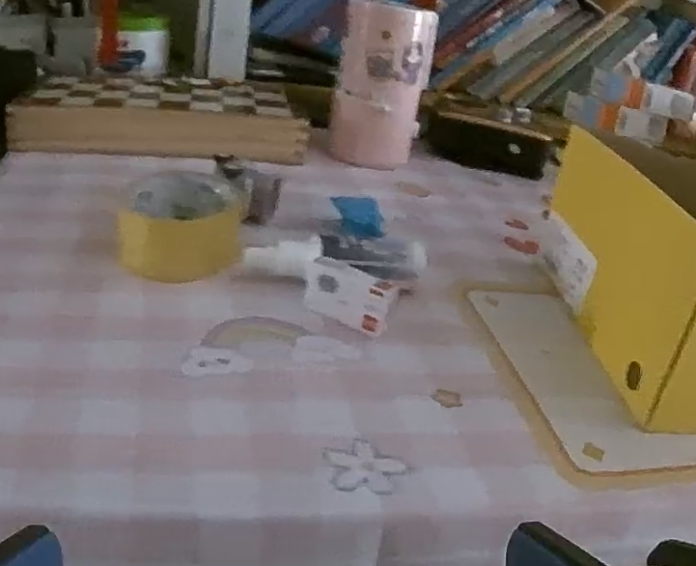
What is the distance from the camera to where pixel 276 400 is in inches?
13.97

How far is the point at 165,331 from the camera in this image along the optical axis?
39.5cm

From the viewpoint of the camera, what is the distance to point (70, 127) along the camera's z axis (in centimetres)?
62.5

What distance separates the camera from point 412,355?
0.414 meters

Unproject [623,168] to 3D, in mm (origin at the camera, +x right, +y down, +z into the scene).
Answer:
(176, -76, 437)

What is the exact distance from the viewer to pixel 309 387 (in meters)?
0.371

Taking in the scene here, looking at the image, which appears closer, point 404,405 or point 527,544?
point 527,544

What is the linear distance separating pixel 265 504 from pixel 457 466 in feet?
0.316

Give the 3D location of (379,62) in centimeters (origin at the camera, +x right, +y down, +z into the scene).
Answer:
(3.2, -20.9, 66.4)

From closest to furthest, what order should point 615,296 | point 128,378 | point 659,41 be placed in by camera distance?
point 128,378, point 615,296, point 659,41

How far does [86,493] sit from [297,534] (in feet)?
0.299

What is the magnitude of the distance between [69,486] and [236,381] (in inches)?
4.32

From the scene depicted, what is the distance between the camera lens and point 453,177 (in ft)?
2.381

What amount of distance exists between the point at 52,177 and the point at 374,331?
13.11 inches

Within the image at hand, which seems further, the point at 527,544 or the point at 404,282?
the point at 404,282

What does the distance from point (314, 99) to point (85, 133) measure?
27.6cm

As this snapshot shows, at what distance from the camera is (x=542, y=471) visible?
13.33 inches

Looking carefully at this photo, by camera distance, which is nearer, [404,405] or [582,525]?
[582,525]

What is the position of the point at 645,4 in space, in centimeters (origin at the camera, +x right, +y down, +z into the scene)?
(43.7, -41.3, 94.2)

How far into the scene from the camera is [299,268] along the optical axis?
45.3 cm

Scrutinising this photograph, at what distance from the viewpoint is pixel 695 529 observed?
1.114 feet

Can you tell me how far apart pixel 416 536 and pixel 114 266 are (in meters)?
0.267

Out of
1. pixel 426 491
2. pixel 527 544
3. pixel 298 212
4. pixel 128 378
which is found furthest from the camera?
pixel 298 212
